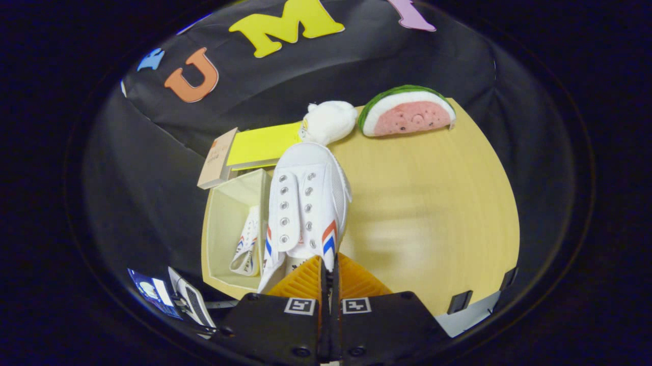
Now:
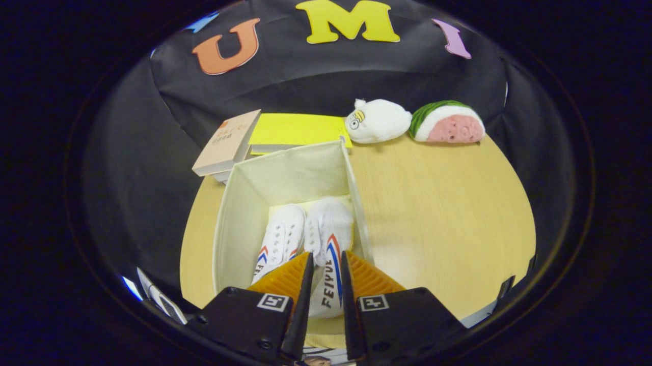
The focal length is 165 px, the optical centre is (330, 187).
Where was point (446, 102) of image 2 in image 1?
[393, 91]
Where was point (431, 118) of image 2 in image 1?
[373, 113]
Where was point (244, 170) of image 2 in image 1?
[220, 188]
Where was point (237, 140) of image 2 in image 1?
[222, 161]
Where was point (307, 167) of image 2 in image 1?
[252, 183]
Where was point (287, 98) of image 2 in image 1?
[260, 110]
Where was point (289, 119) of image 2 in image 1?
[255, 135]
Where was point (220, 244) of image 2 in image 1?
[210, 233]
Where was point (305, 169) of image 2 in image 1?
[252, 184]
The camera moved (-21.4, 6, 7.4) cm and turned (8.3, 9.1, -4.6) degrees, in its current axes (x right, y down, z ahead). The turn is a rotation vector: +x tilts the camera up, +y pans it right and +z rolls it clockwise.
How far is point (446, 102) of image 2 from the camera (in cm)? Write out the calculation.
Match in image 1: (393, 91)
Lens distortion: too large to triangulate
Depth ≈ 33.6 cm
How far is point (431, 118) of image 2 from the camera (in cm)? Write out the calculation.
Match in image 1: (373, 113)
Lens distortion: too large to triangulate
Depth ≈ 36.0 cm
